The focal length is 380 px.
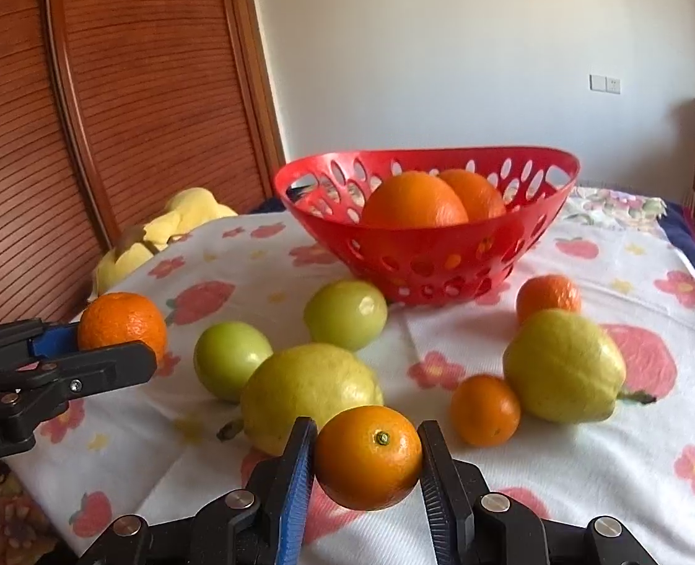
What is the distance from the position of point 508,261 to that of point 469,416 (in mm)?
122

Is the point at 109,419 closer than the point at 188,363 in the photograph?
Yes

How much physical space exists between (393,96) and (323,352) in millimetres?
2129

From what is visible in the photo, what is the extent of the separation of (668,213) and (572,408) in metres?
1.325

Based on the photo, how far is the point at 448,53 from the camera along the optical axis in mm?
1720

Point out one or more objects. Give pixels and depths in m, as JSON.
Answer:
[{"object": "large orange", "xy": [122, 325], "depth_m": 0.145}, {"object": "basket", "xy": [425, 266], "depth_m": 0.237}]

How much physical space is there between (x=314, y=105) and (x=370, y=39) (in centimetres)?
54.9

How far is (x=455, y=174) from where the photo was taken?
0.315 m

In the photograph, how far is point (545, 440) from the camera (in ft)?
0.544

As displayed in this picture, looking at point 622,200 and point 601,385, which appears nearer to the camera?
point 601,385

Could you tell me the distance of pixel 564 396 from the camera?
0.152m

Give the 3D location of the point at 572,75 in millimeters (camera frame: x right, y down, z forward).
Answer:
(1126, -1118, 1506)

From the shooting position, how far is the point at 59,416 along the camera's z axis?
0.784ft

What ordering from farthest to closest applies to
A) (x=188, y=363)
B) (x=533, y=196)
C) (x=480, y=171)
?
(x=480, y=171) → (x=533, y=196) → (x=188, y=363)

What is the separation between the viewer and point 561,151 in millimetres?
274

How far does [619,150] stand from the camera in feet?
5.199

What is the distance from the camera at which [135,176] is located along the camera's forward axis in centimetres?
88.5

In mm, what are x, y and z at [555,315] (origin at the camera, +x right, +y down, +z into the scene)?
(104, 14, 170)
